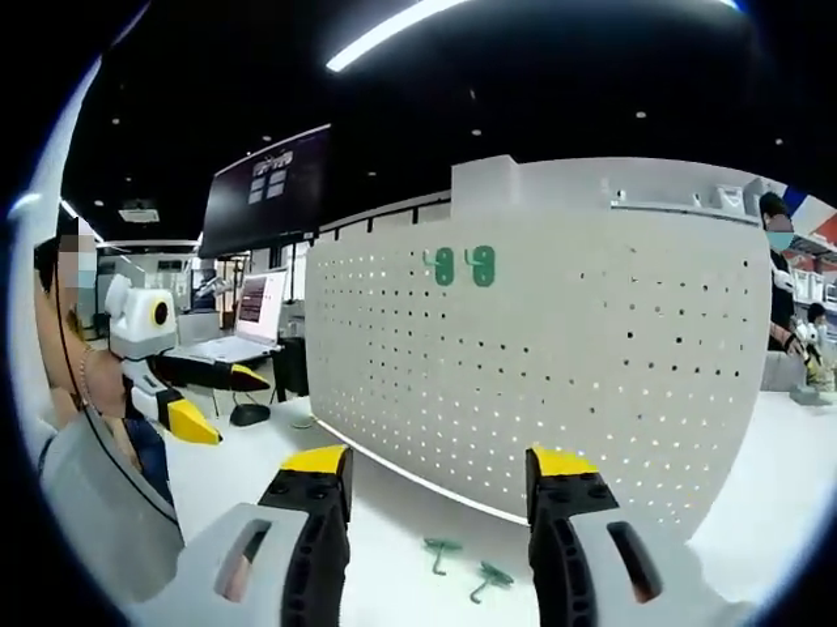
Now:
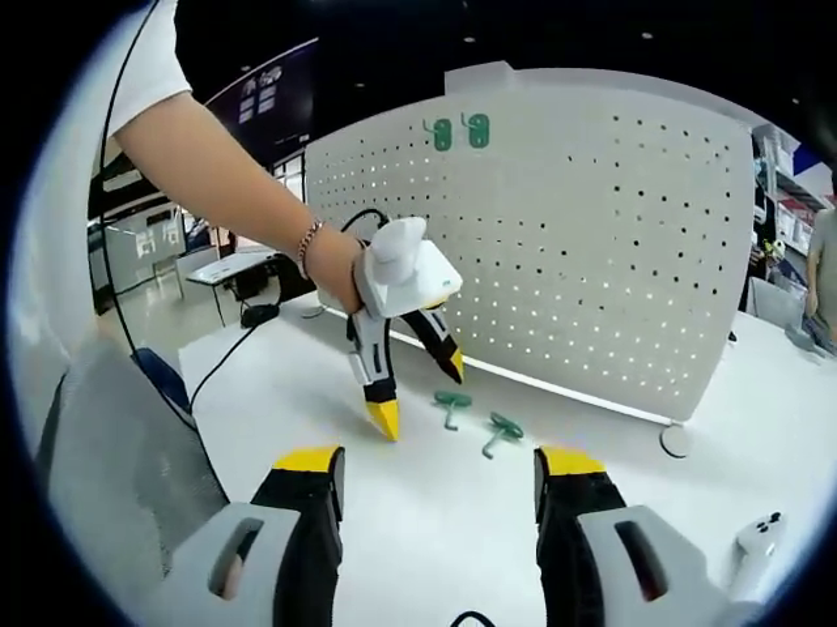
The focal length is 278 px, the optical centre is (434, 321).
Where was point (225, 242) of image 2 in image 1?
[229, 309]
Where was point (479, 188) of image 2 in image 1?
[481, 333]
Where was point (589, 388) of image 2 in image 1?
hidden
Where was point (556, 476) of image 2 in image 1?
on the gripper
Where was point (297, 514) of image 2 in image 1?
on the gripper
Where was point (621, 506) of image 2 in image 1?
on the gripper
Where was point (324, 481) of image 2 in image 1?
on the gripper
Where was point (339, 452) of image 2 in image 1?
on the gripper
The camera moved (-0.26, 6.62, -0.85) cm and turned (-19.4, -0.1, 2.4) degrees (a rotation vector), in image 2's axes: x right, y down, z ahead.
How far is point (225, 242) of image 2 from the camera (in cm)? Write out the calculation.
Same point in image 1: (229, 309)
Lens distortion: too large to triangulate
Depth ~ 363.3 cm
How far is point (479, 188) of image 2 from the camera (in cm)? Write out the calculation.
Same point in image 1: (481, 333)
Lens distortion: too large to triangulate
Depth ~ 29.6 cm
